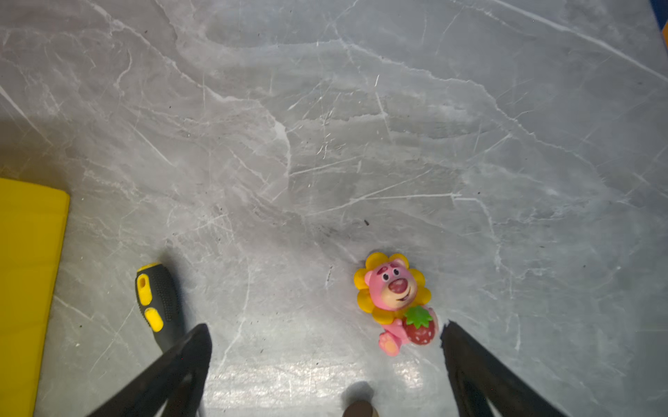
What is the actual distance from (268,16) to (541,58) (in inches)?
10.77

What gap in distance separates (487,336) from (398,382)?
0.08 m

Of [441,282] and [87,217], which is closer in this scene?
[441,282]

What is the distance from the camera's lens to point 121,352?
7.99 inches

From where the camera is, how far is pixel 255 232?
0.21 meters

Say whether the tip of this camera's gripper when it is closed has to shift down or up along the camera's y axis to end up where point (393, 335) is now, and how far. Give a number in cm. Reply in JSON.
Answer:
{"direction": "down", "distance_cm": 3.9}

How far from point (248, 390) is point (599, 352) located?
286 mm

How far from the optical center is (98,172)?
22.7 centimetres

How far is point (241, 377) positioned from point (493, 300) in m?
0.22

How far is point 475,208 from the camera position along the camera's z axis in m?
0.21

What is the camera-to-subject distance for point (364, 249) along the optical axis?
20.7 centimetres

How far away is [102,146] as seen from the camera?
0.23m

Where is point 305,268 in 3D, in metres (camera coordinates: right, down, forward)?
(-0.019, 0.055, 0.207)

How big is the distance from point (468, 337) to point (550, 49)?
28.8 centimetres

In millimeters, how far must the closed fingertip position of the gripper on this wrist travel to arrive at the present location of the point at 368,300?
94

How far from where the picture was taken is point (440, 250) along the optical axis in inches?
8.03

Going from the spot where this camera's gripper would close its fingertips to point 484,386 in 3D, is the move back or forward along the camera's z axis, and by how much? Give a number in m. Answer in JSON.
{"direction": "back", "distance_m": 0.025}

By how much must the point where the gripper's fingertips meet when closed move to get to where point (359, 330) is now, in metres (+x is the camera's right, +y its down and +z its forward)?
(0.029, 0.051, 0.103)

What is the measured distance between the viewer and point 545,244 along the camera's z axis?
0.660 feet

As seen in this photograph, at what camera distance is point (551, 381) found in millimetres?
186

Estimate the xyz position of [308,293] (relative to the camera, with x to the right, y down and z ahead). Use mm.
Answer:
(-16, 74, 204)

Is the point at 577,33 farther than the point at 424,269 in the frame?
Yes

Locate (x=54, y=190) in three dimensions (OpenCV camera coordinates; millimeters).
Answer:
(-245, -9, 211)

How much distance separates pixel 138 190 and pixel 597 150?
42.5 centimetres
